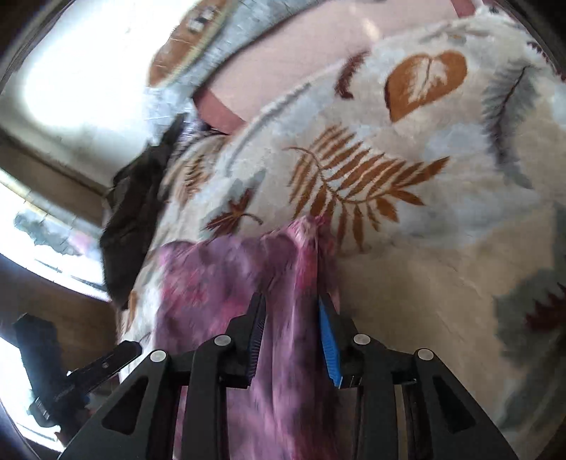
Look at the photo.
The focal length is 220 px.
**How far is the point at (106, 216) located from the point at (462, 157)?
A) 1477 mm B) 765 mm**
B

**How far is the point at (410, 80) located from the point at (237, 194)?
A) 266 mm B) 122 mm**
A

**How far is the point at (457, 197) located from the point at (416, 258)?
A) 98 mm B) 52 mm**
B

